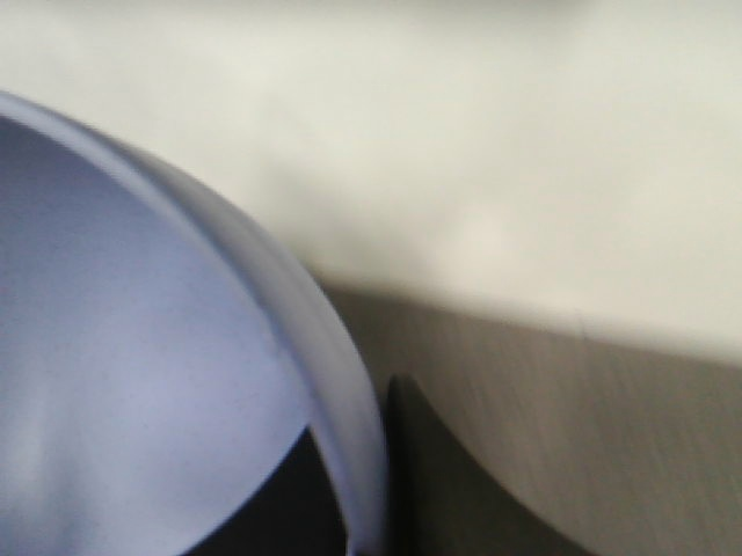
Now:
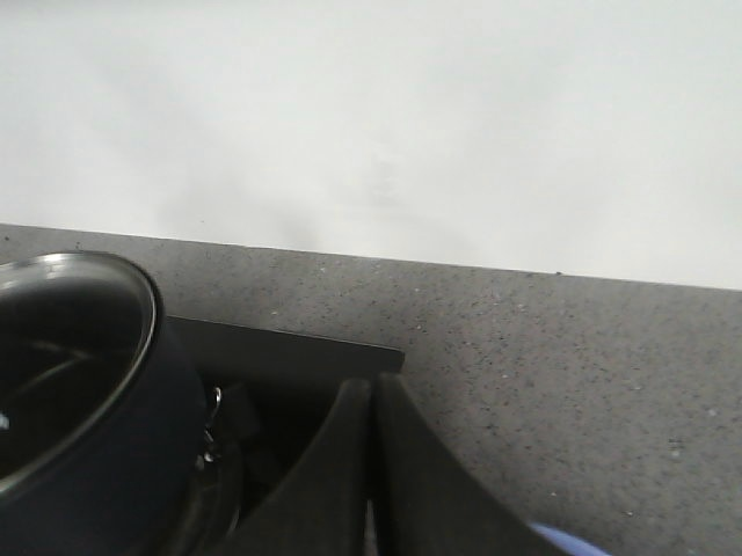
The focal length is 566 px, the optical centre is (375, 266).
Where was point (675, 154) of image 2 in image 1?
[724, 210]
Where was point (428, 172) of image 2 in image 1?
[443, 196]
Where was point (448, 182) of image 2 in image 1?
[464, 209]
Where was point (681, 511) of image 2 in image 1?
out of view
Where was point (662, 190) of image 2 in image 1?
[702, 244]
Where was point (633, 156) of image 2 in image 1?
[677, 207]
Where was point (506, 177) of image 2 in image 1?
[530, 212]
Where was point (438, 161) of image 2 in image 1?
[456, 187]
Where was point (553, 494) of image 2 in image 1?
out of view
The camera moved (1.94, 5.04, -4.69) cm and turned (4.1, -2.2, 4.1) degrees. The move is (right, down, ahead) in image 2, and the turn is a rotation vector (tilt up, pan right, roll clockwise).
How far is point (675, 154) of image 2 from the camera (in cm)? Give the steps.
In image 1: (724, 210)
Lens distortion: small
With the camera's turn undone = (724, 210) rotated by (-4.1, 2.2, -4.1) degrees = (749, 224)
Shift in x = 749 - 675 = 74 px
Pixels from centre = 749 - 375 = 374 px
Depth = (focal length * move right - pixels from centre * move ahead) / shift = (566 * 1.94 - 374 * (-4.69)) / 74 = (1098.04 - (-1754.06)) / 74 = 2852.1 / 74 = 38.5 cm
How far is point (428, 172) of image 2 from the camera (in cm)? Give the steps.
In image 1: (443, 196)
Lens distortion: small
With the camera's turn undone = (443, 196) rotated by (-4.1, 2.2, -4.1) degrees = (461, 231)
Shift in y = 231 - 172 = 59 px
Pixels from centre = 231 - 266 = -35 px
Depth = (focal length * move down - pixels from centre * move ahead) / shift = (566 * 5.04 - (-35) * (-4.69)) / 59 = (2852.64 - 164.15) / 59 = 2688.49 / 59 = 45.6 cm
